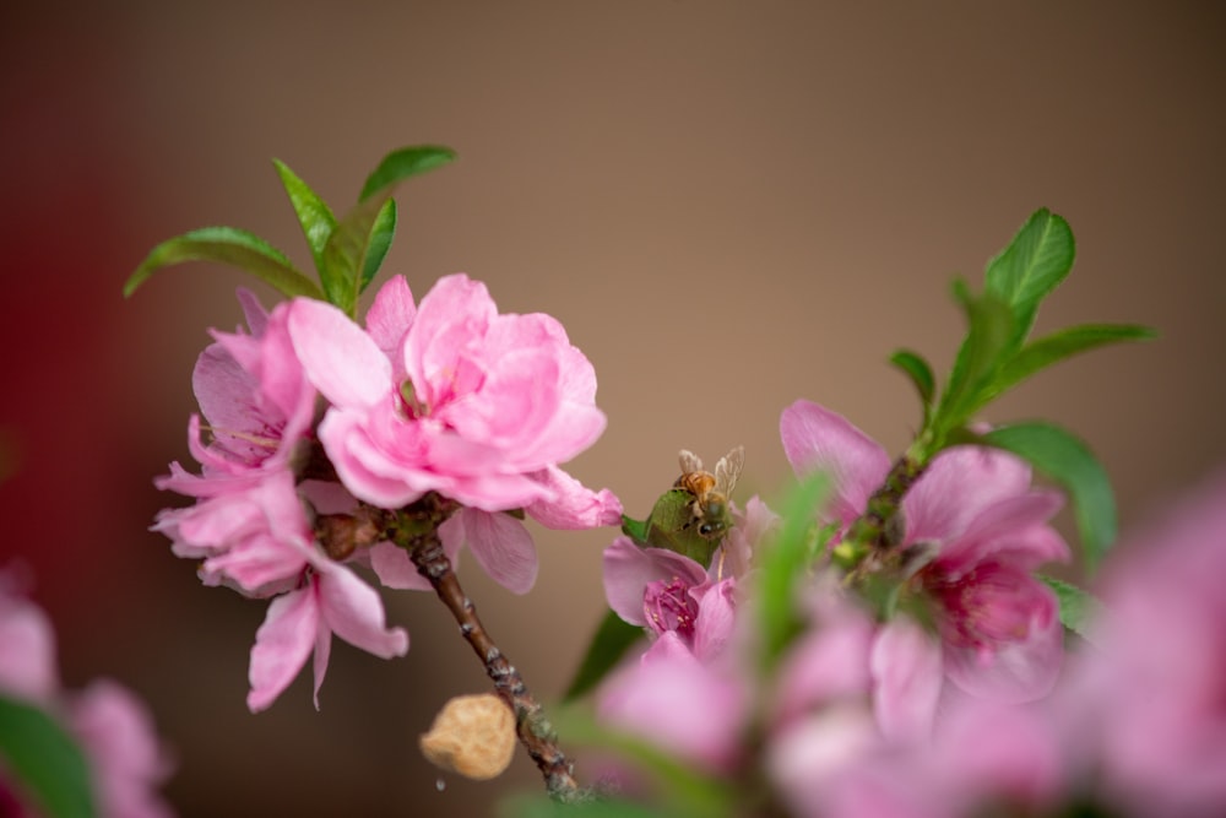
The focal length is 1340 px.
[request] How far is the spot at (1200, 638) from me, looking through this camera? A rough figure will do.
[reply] Looks like 107 mm.
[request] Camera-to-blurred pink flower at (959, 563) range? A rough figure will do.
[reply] It's 162 mm away.
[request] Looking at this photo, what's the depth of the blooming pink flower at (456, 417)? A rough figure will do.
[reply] The camera is 170 mm from the blooming pink flower at (456, 417).
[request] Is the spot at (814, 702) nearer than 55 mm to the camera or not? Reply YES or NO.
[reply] NO
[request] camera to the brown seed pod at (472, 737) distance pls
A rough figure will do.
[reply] Its depth is about 169 mm.
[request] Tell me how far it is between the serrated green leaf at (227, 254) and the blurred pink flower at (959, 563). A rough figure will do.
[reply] I'd say 100 mm.
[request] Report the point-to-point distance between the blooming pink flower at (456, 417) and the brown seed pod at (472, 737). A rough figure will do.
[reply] Somewhere around 40 mm.
